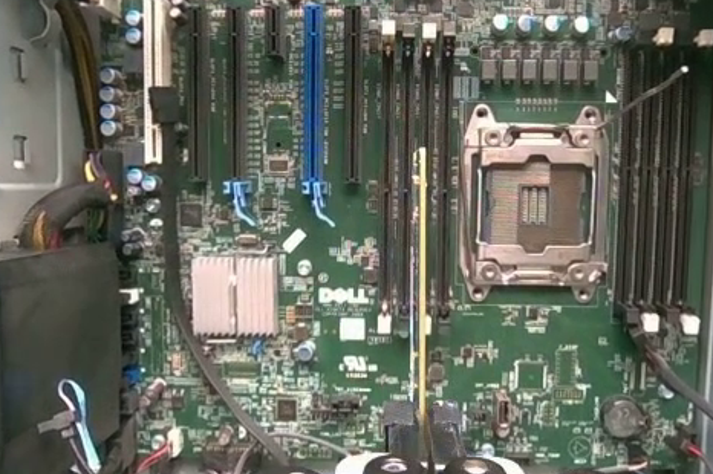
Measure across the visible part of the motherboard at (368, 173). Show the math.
Real size ≈ 30.2 cm
Opposite edges: (127, 173), (703, 173)
Size in pixels = 703 - 127 = 576 px
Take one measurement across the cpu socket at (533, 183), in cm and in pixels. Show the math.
Real size ≈ 8.4 cm
Opposite edges: (532, 284), (534, 123)
Size in pixels = sqrt((534 - 532)^2 + (284 - 123)^2) = 161 px
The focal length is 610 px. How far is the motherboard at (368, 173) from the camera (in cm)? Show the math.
Distance = focal length * real size / size in pixels = 610 * 30.2 / 576 = 32.0 cm
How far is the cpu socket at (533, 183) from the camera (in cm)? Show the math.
Distance = focal length * real size / size in pixels = 610 * 8.4 / 161 = 31.8 cm
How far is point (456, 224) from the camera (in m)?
0.319
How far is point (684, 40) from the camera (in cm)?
29.4
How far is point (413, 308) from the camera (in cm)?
31.5
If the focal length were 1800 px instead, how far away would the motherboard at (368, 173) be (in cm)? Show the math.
Distance = focal length * real size / size in pixels = 1800 * 30.2 / 576 = 94.4 cm
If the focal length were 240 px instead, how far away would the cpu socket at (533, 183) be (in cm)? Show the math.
Distance = focal length * real size / size in pixels = 240 * 8.4 / 161 = 12.5 cm
